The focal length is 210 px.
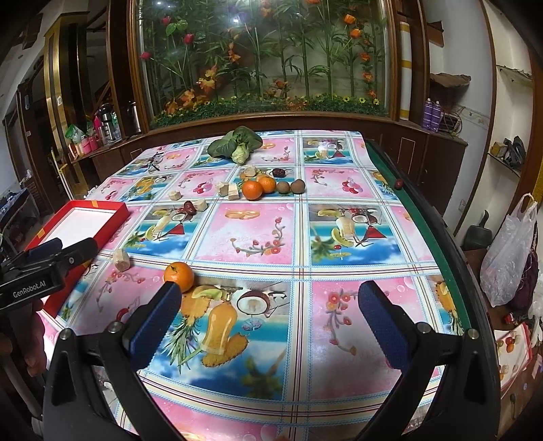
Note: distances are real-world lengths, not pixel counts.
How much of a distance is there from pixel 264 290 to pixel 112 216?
0.293 meters

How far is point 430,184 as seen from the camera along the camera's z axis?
3.597 ft

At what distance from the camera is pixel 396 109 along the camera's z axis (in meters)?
0.982

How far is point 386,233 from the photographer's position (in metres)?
0.254

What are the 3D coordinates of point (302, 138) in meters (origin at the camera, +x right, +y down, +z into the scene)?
(0.088, -0.227, 0.517)

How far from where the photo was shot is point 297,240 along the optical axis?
0.259 meters

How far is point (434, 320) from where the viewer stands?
0.145 meters

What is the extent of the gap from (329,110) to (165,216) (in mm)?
1180

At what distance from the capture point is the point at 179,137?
1247mm

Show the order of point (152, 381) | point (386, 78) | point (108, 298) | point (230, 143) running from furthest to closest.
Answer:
point (386, 78)
point (230, 143)
point (108, 298)
point (152, 381)

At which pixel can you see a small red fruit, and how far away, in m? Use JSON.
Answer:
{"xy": [397, 183], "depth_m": 0.341}

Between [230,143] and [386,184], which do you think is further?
[230,143]

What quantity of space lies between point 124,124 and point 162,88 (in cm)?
42.1

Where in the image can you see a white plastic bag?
(508, 251)

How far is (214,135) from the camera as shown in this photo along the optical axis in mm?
1231

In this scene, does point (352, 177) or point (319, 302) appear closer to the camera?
point (319, 302)

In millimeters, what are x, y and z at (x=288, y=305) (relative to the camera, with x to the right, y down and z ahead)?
(18, 78, 188)

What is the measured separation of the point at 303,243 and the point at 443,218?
162.7 cm

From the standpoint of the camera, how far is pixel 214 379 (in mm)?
131
